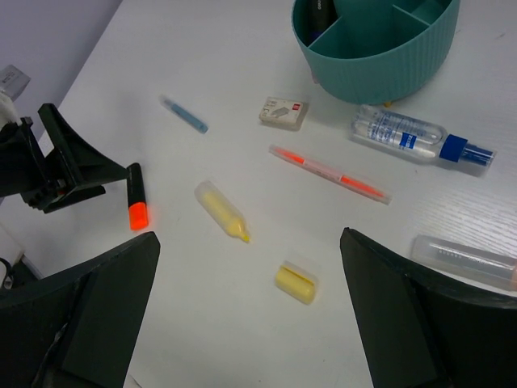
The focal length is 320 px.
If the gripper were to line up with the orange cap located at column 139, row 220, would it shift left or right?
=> Going by the photo, left.
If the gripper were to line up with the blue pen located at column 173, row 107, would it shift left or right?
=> Going by the photo, left.
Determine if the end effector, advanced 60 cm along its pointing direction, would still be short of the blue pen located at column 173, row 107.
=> Nope
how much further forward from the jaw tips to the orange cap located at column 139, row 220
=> Estimated 0.173 m.
